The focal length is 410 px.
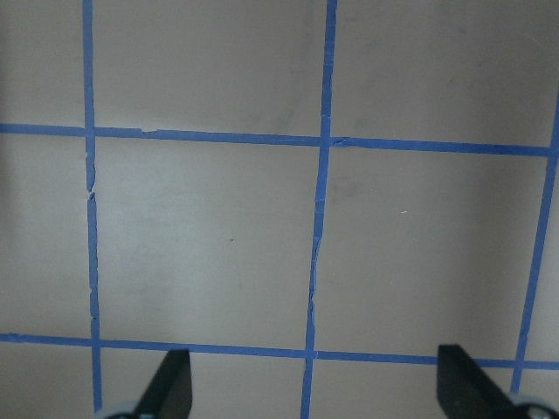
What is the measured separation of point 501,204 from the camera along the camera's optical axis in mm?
428

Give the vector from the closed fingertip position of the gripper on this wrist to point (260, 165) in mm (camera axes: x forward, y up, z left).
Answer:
(264, 105, 33)

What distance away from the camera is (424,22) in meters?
0.397

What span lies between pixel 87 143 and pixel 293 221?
0.231 metres

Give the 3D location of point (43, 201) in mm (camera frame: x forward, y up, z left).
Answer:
(434, 10, 255)

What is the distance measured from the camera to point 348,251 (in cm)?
43.9

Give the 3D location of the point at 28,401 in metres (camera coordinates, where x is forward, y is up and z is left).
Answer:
(0.477, -0.226, 0.299)

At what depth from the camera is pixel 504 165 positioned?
16.55 inches

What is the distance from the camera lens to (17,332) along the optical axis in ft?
1.512

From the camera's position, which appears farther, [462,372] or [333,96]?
[333,96]

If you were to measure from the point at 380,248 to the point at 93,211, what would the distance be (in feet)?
1.022

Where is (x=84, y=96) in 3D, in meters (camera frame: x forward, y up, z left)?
(0.415, 0.117, 0.201)

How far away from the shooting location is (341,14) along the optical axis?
1.305ft

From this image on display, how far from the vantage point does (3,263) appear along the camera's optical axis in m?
0.447

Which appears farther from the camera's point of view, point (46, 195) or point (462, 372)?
point (46, 195)

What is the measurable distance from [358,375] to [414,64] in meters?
0.344

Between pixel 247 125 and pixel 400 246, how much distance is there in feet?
0.681

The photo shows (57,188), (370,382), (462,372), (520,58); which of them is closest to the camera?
(462,372)

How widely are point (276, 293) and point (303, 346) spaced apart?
0.228ft

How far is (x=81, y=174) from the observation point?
1.407 feet

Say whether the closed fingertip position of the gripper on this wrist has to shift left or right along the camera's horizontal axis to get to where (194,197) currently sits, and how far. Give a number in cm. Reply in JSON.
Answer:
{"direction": "left", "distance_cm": 10.4}

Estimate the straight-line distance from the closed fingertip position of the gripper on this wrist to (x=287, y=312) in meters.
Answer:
0.297

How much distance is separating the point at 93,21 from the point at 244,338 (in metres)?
0.368

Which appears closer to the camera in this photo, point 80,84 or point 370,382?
point 80,84

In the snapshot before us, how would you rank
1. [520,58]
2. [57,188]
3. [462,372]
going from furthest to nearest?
[57,188] → [520,58] → [462,372]

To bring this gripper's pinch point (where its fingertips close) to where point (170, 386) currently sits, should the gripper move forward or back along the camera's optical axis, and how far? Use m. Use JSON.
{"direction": "back", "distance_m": 0.039}

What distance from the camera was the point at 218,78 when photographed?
0.410 metres
